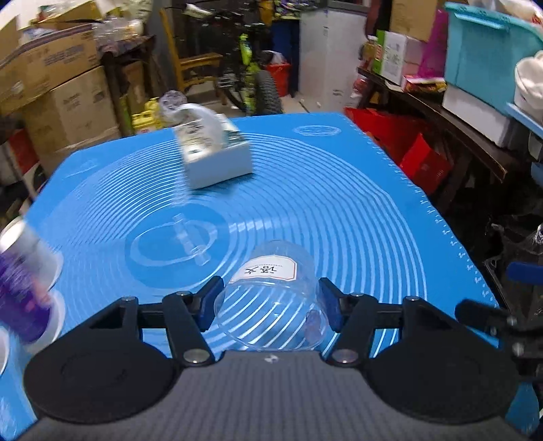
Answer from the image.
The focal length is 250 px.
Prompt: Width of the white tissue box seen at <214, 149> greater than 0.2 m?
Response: No.

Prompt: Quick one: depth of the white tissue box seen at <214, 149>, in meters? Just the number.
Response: 0.314

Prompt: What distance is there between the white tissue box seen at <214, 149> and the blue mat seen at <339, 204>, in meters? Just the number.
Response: 0.175

